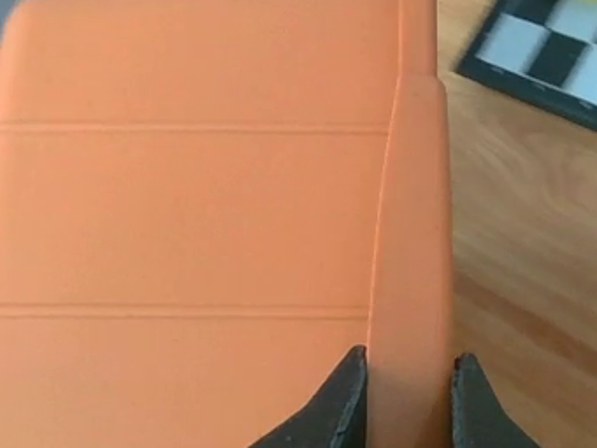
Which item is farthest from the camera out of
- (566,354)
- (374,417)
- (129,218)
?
(566,354)

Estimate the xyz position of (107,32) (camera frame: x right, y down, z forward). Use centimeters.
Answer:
(-4.7, -4.9, 21.0)

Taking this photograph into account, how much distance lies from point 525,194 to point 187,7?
1.068 ft

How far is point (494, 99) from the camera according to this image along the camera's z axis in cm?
51.9

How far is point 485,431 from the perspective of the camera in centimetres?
9.5

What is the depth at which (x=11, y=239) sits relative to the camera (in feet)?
0.62

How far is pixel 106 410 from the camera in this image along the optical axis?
0.17 m

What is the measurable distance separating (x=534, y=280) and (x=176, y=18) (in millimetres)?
320

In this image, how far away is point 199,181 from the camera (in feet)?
0.61

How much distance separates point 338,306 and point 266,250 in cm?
2.2

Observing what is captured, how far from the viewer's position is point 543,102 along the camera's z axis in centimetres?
47.4

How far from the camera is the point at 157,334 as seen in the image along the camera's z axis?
0.564 feet

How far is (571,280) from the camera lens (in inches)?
17.45

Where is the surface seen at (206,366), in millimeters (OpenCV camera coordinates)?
(-19, 31, 167)

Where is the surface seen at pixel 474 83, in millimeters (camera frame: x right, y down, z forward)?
(127, -101, 532)

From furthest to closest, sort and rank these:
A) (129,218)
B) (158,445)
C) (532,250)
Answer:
(532,250) > (129,218) > (158,445)

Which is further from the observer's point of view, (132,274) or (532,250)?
(532,250)

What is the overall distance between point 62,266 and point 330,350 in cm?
6.5

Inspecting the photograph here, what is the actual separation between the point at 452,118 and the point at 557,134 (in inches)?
3.22

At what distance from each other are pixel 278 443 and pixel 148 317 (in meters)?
0.08

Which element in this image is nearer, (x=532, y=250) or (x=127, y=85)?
(x=127, y=85)

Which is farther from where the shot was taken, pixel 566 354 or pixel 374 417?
pixel 566 354

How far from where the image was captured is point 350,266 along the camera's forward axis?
16.9 cm
